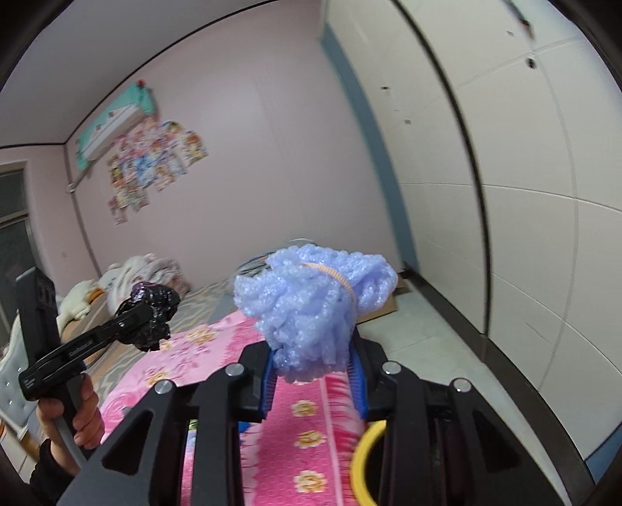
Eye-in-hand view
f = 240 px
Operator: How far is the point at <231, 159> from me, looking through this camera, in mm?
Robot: Seen from the camera, the point at <231, 159> lies at a depth of 1638 millimetres.
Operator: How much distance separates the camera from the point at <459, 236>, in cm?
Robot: The point at <459, 236> appears at a camera distance of 84.5 centimetres.
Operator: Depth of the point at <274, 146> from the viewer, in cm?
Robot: The point at <274, 146> sits 161.2 centimetres from the camera.
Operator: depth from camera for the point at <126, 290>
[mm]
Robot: The distance from the camera to the point at <126, 290> is 1375 millimetres.
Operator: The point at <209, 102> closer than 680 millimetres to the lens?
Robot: No
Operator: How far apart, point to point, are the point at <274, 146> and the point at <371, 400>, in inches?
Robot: The real-world distance between the point at <274, 146> and the point at <371, 400> is approximately 72.0 inches.
